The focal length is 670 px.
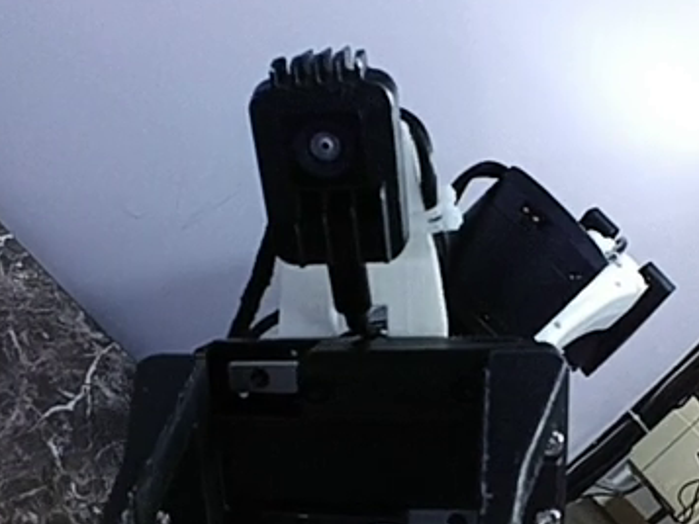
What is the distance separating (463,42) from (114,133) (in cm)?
41.8

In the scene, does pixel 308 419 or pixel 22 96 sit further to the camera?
pixel 22 96

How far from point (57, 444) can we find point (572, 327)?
41.0 centimetres

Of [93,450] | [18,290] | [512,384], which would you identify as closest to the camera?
[512,384]

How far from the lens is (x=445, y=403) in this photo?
0.179 meters

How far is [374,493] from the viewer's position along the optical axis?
187 millimetres

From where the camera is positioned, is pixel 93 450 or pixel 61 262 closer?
pixel 93 450

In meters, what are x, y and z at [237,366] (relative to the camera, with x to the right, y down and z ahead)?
(-0.033, 0.031, 0.196)

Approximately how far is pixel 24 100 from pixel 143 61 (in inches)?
6.55

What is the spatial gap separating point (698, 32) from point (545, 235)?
2.069 feet

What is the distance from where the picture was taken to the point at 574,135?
0.737 meters

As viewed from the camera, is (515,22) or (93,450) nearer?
(93,450)

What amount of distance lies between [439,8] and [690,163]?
348 mm

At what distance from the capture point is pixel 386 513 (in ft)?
0.607

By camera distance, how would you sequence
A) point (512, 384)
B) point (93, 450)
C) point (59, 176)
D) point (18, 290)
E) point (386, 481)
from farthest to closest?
point (59, 176), point (18, 290), point (93, 450), point (386, 481), point (512, 384)

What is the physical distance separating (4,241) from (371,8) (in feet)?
1.582

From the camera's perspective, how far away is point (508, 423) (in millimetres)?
144

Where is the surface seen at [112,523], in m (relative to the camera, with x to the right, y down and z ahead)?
(-0.049, 0.052, 0.123)

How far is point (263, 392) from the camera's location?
7.62 inches

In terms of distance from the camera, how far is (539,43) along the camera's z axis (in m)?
0.722

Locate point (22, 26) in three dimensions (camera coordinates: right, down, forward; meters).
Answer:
(-0.411, -0.303, 0.749)

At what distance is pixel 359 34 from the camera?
2.405ft

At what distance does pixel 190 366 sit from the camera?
0.178 metres
